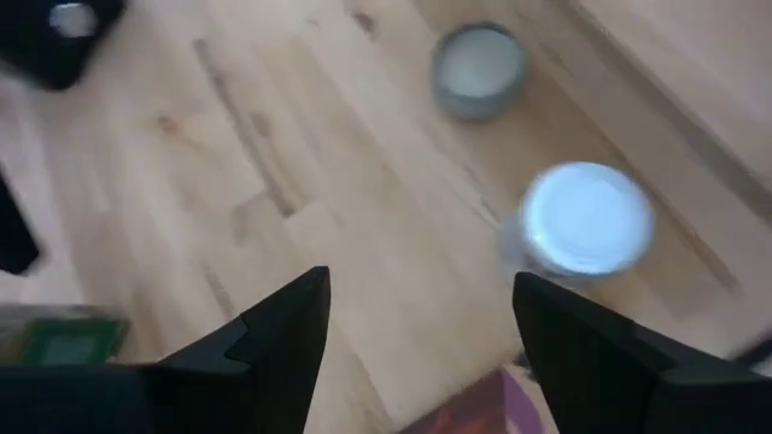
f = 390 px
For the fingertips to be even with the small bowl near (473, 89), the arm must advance 6.6 in.
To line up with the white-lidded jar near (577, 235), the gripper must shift right.
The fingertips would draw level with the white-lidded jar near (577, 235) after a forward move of 1.6 in.
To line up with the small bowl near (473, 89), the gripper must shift right.
